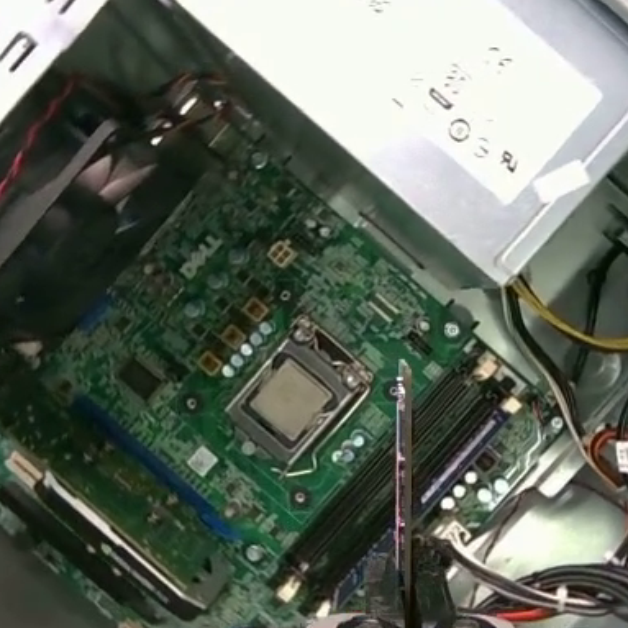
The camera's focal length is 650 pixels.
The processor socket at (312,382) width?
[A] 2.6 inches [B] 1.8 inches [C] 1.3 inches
A
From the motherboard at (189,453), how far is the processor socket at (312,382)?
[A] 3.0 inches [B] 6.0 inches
A
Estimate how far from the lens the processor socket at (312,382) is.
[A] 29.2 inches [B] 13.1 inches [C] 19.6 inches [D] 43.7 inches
B
